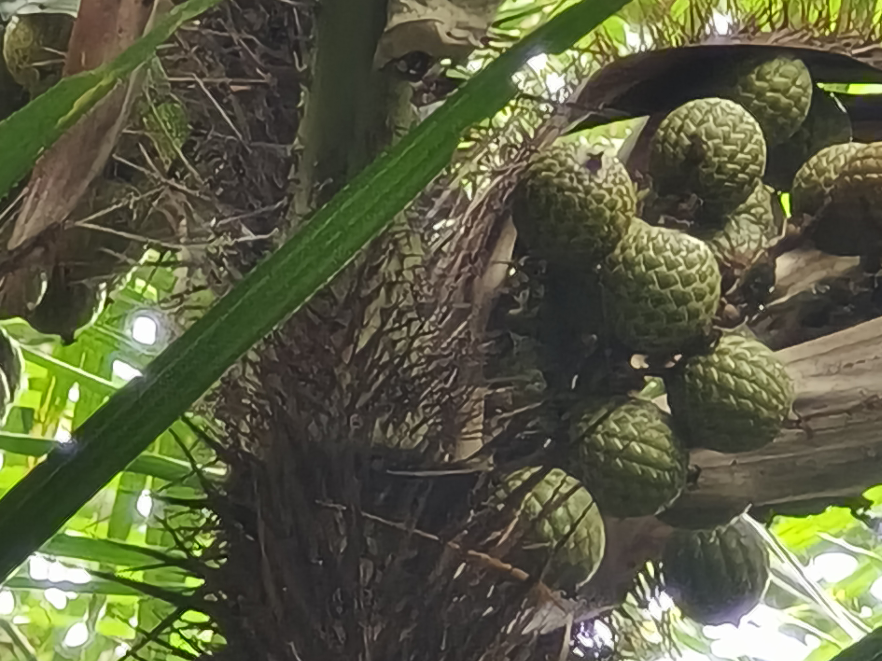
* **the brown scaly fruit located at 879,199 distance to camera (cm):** 66
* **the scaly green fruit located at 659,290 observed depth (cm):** 61
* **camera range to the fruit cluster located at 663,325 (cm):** 61
